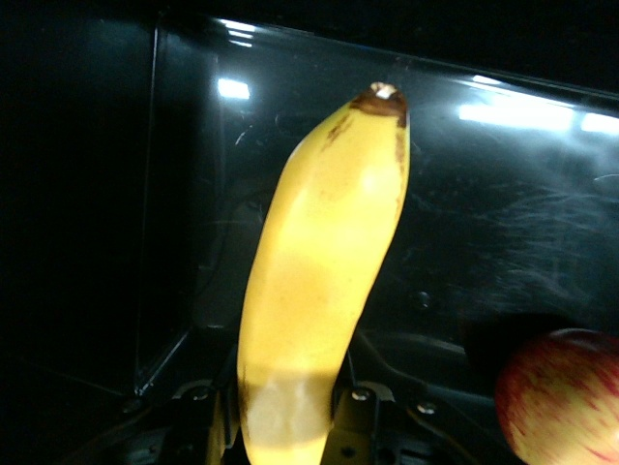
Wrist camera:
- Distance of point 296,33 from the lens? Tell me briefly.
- It's about 16.0 centimetres away.
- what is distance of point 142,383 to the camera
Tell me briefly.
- Roughly 21.6 centimetres from the viewpoint.
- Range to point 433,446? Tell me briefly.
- About 9.9 centimetres from the camera.
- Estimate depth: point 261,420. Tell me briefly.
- The depth is 12.8 centimetres.
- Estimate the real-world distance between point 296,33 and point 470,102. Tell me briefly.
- Estimated: 8.0 centimetres.
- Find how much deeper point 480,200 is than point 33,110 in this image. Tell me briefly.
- Approximately 5.2 centimetres.
